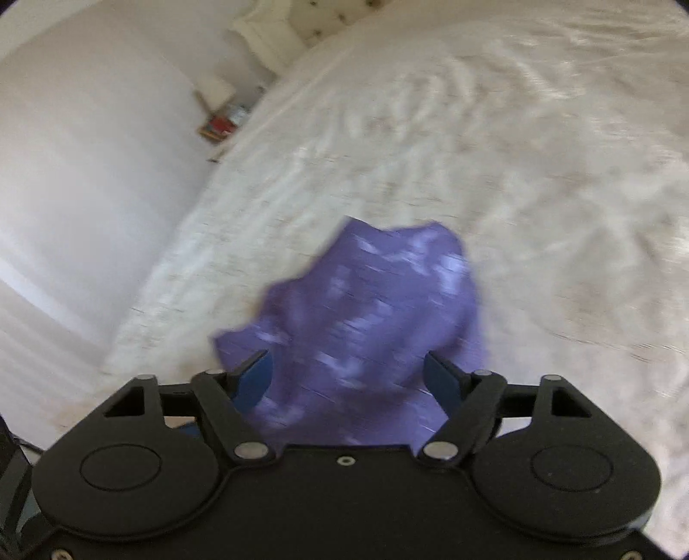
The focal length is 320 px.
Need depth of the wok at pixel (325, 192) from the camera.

wok not found

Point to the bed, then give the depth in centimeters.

(516, 150), 32.4 centimetres

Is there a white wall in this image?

yes

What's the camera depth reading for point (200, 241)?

69.5 centimetres

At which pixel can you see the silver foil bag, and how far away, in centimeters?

not found

